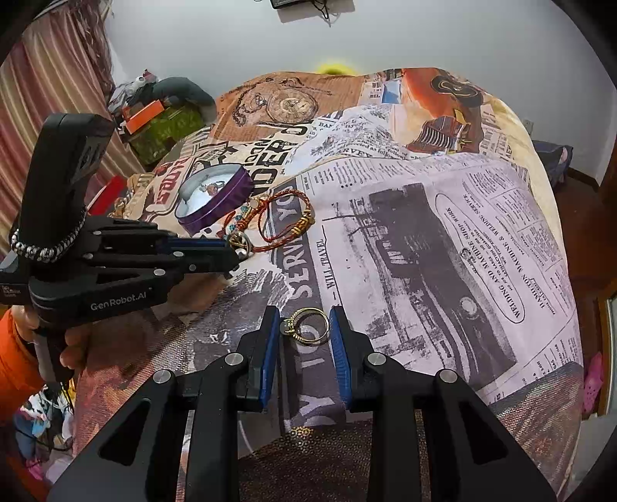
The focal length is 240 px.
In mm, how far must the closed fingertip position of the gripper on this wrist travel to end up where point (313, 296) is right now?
17

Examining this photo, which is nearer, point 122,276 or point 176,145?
point 122,276

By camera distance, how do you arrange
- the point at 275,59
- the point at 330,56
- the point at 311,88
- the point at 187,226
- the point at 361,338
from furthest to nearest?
the point at 275,59
the point at 330,56
the point at 311,88
the point at 187,226
the point at 361,338

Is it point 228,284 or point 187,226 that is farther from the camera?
point 187,226

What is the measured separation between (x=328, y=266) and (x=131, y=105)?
5.887ft

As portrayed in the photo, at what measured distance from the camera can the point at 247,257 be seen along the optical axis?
17.5 centimetres

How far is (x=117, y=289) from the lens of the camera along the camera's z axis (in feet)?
0.281

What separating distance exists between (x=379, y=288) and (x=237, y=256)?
0.103 meters

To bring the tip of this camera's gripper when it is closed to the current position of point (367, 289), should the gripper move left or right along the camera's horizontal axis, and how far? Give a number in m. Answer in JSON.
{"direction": "right", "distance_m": 0.039}

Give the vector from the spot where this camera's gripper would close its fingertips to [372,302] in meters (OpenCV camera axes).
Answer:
(0.041, -0.009, 0.005)

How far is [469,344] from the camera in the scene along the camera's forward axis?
10.2 centimetres

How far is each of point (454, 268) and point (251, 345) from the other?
0.470 ft

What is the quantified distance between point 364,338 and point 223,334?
0.265 feet

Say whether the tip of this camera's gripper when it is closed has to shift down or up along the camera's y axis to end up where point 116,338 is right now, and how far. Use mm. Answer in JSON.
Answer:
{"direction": "down", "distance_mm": 25}

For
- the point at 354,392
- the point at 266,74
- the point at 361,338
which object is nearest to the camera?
the point at 354,392

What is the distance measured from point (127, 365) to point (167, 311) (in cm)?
4.9

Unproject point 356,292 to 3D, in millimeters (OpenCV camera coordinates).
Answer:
(33, 22, 139)

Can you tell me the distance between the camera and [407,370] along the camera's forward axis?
70 millimetres

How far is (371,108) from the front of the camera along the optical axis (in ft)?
1.113

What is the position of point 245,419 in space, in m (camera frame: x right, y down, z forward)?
(-0.024, 0.071, 0.083)

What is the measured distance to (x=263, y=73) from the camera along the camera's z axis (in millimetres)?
1161

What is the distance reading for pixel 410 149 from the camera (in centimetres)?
24.9

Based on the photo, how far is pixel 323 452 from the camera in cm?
7.6

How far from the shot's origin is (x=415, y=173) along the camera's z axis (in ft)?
0.667

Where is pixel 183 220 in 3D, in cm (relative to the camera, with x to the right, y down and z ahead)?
(-13.0, -3.9, 24.1)

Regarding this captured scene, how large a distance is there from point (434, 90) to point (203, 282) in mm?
627

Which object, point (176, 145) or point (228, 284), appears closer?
point (228, 284)
